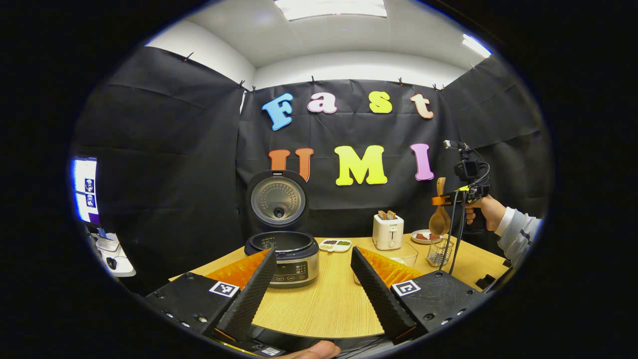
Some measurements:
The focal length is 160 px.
Q: From this vantage point, how far off is the spot at pixel x=303, y=63 (inches)?
A: 57.9 inches.
Q: Say the depth of the spot at pixel x=328, y=76. Measure in inches.
A: 46.5 inches.
Q: depth of the spot at pixel x=335, y=66 relative to the spot at pixel x=226, y=127, how much more
Measure in inches.
A: 12.3 inches.
